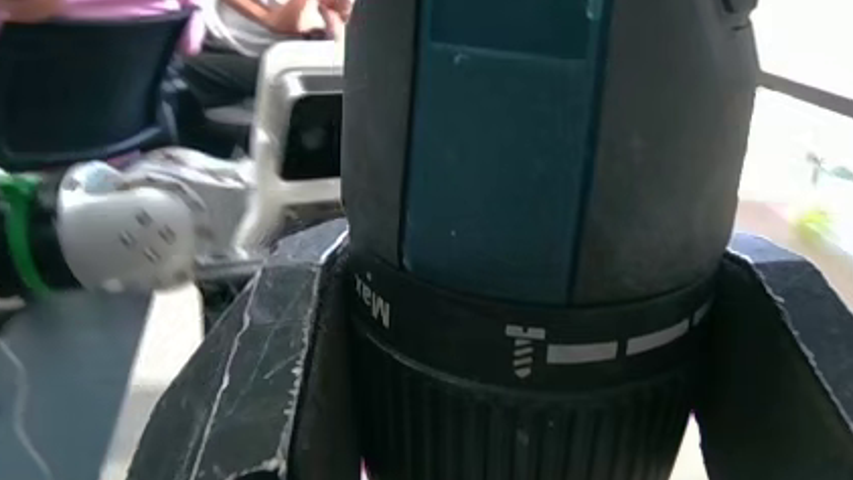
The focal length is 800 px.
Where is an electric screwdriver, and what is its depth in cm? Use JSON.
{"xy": [552, 51], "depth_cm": 6.2}
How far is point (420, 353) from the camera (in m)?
0.073
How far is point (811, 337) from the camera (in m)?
0.067
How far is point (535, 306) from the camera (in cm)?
6.8
